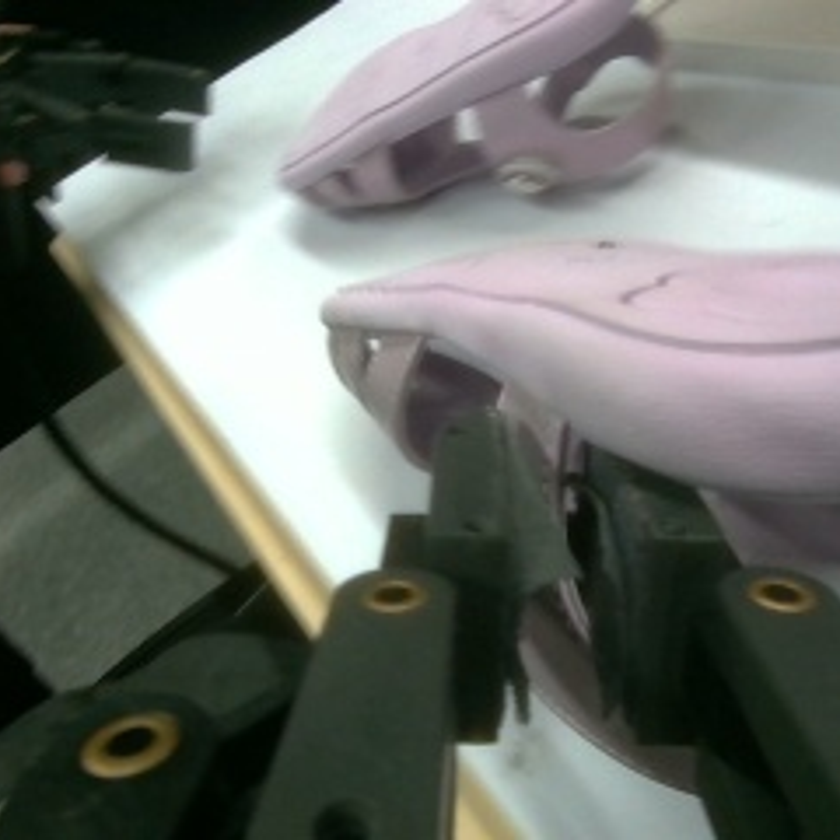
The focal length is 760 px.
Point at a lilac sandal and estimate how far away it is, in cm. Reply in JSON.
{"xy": [491, 71], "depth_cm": 23.0}
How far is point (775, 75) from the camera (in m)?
0.269
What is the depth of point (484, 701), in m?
0.075
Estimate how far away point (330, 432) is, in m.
0.232
